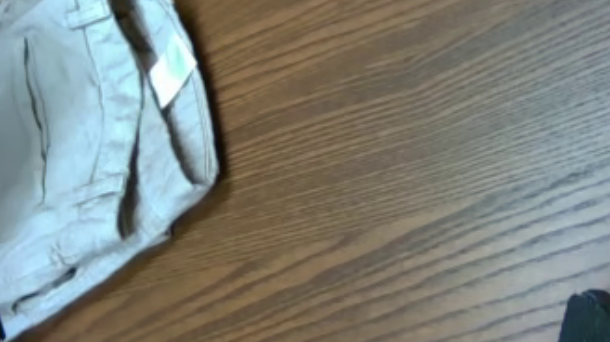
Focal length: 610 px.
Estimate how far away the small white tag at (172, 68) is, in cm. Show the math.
Actual size ≈ 4.2 cm
Edges: (156, 93), (187, 47)
Size in the image = √((187 - 156)² + (93 - 47)²) = 55 px
Distance from the camera = focal length · actual size / size in the image = 610 · 4.2 / 55 = 46.6 cm
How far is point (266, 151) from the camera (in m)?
0.399
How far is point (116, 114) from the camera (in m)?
0.465
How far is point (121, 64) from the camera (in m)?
0.474
